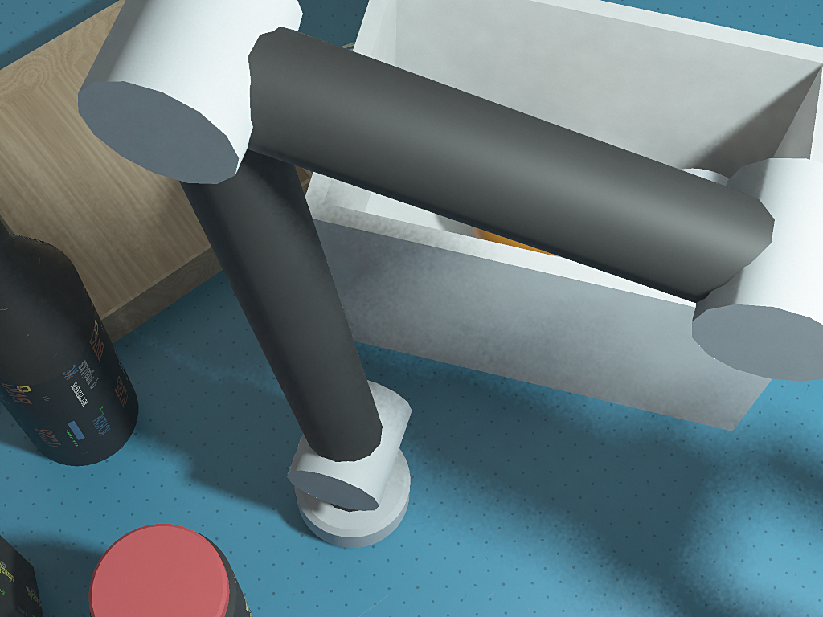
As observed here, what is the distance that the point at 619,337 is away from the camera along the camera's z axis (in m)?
0.80

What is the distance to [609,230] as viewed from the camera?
446 mm

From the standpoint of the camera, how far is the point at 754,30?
102.8 cm

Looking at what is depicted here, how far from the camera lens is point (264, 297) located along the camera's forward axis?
1.803 ft

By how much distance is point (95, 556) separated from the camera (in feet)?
2.76

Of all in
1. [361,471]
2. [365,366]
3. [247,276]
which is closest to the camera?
[247,276]

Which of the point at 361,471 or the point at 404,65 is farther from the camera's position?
the point at 404,65

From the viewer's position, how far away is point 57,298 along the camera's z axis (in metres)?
0.69

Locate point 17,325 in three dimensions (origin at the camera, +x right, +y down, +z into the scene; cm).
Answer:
(-20.9, 0.9, 68.1)

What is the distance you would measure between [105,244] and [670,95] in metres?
0.41

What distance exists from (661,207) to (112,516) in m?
0.53

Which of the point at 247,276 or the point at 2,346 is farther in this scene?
the point at 2,346

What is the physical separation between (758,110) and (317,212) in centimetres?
32.0

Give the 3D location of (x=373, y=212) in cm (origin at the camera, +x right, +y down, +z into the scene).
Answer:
(-2.8, -7.1, 94.8)

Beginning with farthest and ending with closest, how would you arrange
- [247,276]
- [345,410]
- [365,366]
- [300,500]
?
[365,366]
[300,500]
[345,410]
[247,276]

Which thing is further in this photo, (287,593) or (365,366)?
(365,366)

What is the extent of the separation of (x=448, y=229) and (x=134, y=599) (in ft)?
1.25

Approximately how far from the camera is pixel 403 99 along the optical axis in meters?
0.43

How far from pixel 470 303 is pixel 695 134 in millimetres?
229

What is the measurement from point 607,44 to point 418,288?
0.21 metres

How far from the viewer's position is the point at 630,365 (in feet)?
2.72

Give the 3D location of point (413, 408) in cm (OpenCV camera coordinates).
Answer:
(0.1, 6.9, 88.8)

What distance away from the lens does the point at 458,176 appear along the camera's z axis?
0.44 metres
